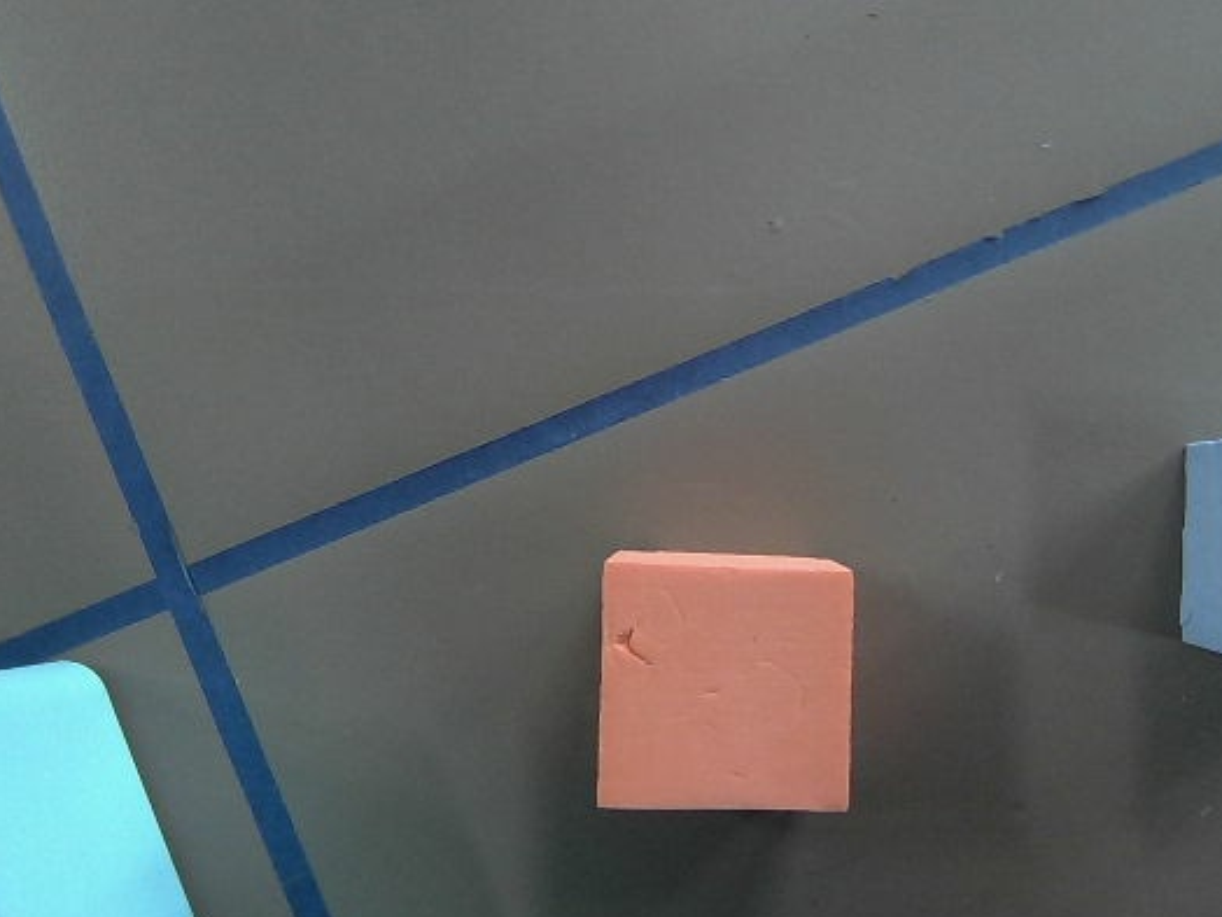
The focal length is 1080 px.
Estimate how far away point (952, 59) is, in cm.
33.6
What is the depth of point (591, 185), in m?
0.332
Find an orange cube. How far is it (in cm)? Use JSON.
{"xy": [726, 696], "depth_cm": 26.9}
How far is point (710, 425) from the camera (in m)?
0.330
